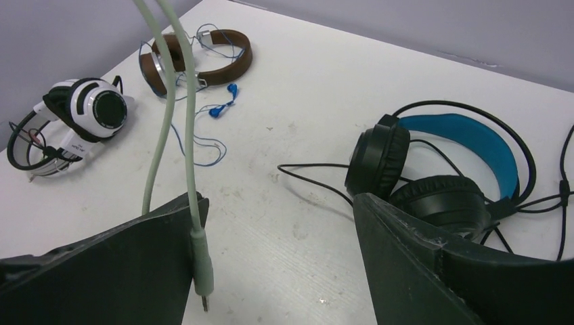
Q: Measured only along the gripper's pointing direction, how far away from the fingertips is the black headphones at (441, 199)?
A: 6.6 centimeters ahead.
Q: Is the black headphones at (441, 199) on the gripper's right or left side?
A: Hmm, right.
